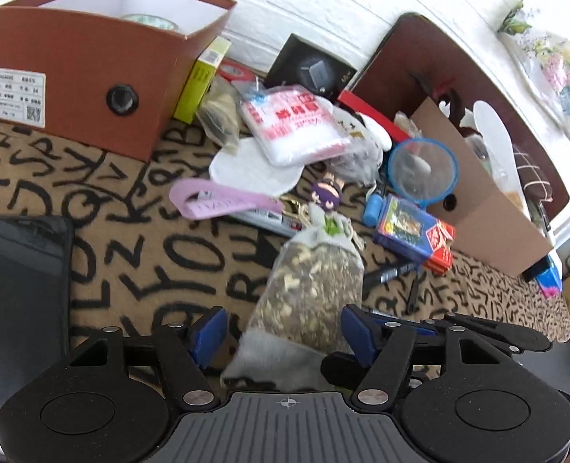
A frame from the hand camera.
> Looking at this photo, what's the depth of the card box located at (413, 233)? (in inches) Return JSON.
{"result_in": 11.5}
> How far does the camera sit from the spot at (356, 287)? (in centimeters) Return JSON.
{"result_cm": 15.8}
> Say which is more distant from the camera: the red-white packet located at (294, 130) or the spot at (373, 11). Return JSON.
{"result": "spot at (373, 11)"}
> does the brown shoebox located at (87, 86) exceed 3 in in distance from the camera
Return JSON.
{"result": true}
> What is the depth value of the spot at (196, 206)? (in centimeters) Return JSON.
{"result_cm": 18.7}
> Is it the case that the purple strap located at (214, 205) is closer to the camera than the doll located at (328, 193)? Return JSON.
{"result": true}
